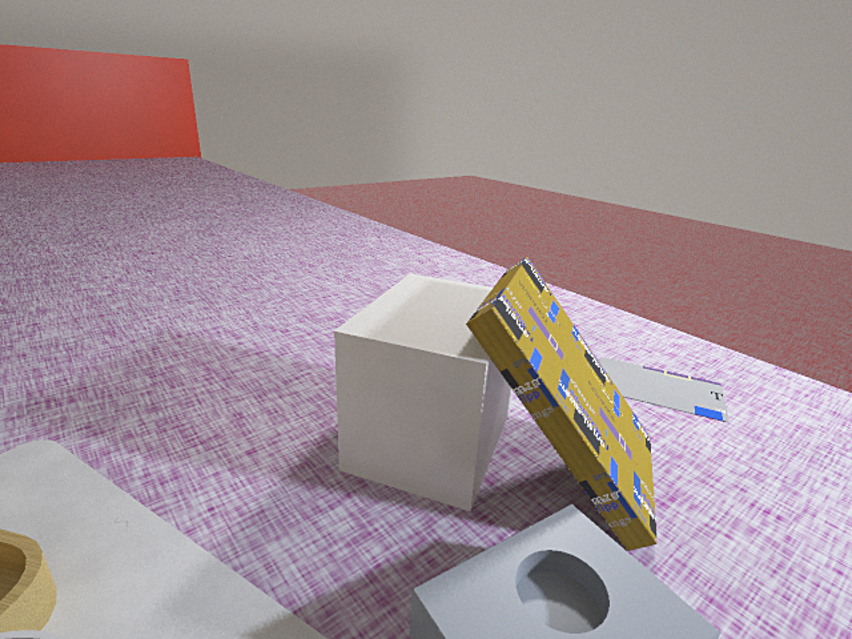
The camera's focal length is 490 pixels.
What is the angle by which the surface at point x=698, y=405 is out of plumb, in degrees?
90 degrees.
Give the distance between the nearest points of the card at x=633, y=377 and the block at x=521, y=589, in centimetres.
15.5 cm.
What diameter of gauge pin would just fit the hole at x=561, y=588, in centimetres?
3.1 cm.
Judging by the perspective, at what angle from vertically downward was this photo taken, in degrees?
66 degrees.
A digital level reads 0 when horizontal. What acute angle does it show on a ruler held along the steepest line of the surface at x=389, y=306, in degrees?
0 degrees.
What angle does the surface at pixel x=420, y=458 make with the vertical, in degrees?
0 degrees.
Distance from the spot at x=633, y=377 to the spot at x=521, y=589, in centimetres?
22.8 cm.
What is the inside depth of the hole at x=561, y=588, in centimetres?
1.1 cm.
